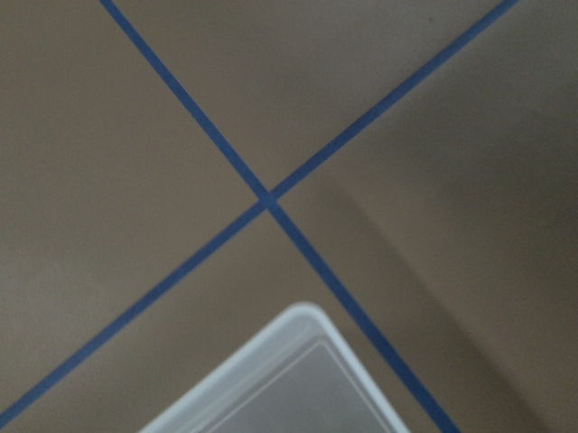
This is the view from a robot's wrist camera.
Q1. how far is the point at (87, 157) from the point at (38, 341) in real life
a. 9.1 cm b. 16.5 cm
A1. b.

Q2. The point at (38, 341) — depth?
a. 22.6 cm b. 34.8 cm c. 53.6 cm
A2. b.

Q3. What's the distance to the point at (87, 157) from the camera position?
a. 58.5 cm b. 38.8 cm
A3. b.

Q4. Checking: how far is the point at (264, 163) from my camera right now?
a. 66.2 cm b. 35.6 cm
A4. b.

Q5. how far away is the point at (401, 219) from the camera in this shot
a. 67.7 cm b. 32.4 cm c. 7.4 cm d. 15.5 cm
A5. b.

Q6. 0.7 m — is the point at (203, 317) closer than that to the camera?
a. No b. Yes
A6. b.

